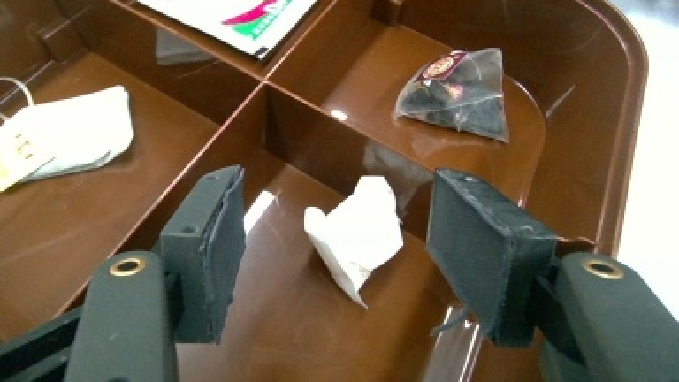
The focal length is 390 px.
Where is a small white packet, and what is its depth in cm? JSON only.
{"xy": [354, 234], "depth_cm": 14.1}
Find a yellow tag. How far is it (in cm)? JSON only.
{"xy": [7, 156], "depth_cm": 16.7}
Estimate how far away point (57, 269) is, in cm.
15.3
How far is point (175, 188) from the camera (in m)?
0.122
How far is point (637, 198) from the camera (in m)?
0.194
